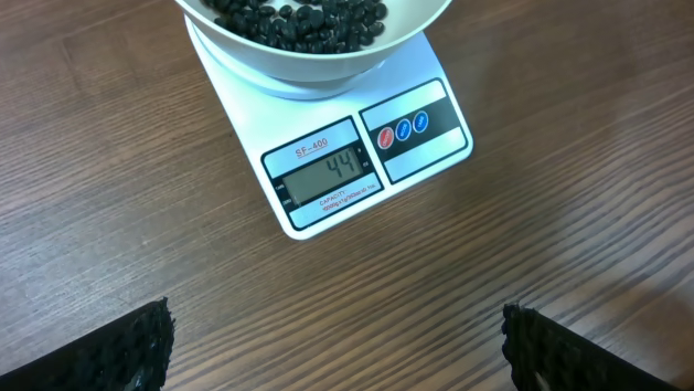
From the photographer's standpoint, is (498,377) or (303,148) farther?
(498,377)

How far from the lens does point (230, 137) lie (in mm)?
250

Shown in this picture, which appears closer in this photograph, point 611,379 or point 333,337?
point 611,379

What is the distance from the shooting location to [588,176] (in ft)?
0.978

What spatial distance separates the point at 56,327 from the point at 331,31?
9.84 inches

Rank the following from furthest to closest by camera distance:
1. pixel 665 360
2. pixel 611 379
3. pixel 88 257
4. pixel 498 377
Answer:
pixel 665 360 → pixel 498 377 → pixel 88 257 → pixel 611 379

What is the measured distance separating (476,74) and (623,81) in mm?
144

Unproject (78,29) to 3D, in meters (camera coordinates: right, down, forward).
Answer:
(-0.182, -0.113, 0.241)

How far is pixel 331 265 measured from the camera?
252mm

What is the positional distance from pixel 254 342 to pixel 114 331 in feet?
0.588

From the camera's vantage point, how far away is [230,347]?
235 mm

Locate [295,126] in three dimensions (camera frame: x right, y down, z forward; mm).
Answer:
(-34, -45, 236)

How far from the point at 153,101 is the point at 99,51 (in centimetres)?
4.9

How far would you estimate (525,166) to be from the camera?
0.289 metres

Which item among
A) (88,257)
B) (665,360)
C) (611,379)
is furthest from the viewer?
(665,360)

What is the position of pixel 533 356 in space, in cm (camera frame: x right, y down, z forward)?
(4.5, 3.9, 8.6)

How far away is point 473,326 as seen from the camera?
0.266 m

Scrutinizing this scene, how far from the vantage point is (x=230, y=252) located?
242 millimetres

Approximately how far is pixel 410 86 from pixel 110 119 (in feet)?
0.675

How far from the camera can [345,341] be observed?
0.249 metres

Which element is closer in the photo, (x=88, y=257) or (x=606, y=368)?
(x=606, y=368)

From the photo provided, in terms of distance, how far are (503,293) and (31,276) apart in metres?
0.321

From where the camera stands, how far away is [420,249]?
0.265 m
